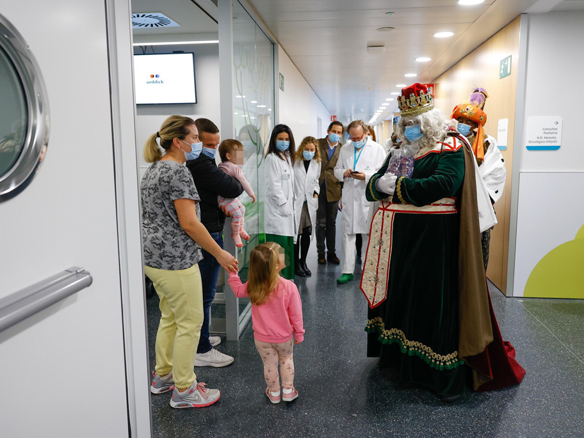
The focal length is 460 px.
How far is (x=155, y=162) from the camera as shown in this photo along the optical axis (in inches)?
85.9

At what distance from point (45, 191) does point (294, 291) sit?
1.38 meters

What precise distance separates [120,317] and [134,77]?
0.78 meters

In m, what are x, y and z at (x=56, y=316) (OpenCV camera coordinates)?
(-0.57, 0.24, 1.14)

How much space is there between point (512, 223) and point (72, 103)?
3.86 metres

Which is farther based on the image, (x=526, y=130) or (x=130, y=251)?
(x=526, y=130)

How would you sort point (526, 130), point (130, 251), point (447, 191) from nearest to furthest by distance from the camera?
point (130, 251) → point (447, 191) → point (526, 130)

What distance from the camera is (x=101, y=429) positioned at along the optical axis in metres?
1.34

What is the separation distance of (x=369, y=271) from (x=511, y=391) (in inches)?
39.4

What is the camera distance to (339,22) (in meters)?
4.31

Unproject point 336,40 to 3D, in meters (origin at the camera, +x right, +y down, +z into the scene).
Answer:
(0.49, -1.96, 5.07)

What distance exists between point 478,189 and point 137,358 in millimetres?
1827

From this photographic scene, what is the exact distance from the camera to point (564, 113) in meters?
3.94

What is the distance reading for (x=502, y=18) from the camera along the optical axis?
159 inches

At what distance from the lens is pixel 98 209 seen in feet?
4.34

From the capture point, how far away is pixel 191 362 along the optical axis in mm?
2319

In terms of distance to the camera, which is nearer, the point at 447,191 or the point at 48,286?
the point at 48,286

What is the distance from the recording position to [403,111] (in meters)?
2.45

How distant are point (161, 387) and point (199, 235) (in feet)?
3.15

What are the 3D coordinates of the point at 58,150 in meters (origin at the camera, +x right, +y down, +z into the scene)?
(-0.56, -0.16, 1.13)

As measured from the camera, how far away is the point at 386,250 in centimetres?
254

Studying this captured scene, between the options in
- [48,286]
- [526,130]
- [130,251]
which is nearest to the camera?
[48,286]
